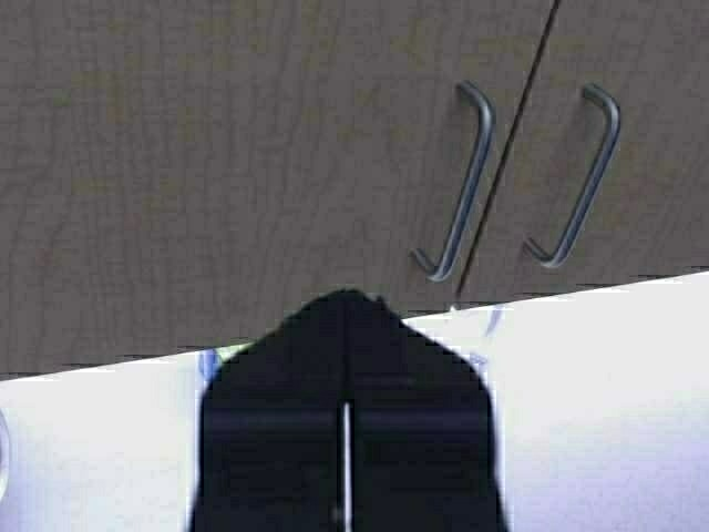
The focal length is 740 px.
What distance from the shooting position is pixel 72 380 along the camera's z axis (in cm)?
72.9

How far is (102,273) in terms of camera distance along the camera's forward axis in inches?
14.11

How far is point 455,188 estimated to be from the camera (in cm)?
41.8

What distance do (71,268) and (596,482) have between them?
59.7 centimetres

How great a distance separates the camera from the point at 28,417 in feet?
2.264

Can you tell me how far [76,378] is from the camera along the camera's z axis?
733mm

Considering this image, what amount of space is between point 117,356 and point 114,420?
1.150 feet

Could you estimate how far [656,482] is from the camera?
77.7 centimetres

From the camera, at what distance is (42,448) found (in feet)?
2.186

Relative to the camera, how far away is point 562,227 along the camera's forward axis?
468mm

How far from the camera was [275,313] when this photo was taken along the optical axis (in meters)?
0.409

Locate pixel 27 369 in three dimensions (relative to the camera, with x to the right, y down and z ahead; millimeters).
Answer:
(-163, 41, 367)

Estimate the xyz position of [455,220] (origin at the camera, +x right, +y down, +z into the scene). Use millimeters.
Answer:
(55, -37, 405)

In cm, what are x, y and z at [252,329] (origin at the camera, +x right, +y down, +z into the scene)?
(-5.7, 2.4, 40.8)
